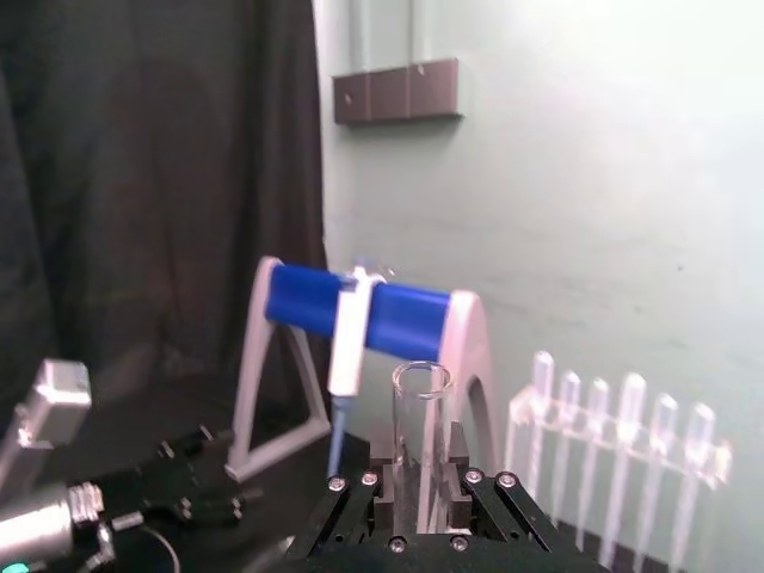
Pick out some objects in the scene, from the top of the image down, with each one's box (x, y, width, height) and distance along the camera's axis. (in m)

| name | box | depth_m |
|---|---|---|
| black curtain | [0, 0, 326, 414] | 0.768 |
| brown wall switch box | [333, 58, 133, 67] | 0.779 |
| blue and white pipette stand | [227, 257, 271, 224] | 0.464 |
| white pipette | [327, 261, 59, 218] | 0.462 |
| white test tube rack | [504, 351, 228, 222] | 0.420 |
| white pipette | [525, 351, 29, 147] | 0.391 |
| white pipette | [599, 374, 47, 193] | 0.359 |
| white pipette | [633, 394, 45, 179] | 0.346 |
| white pipette | [670, 403, 45, 170] | 0.331 |

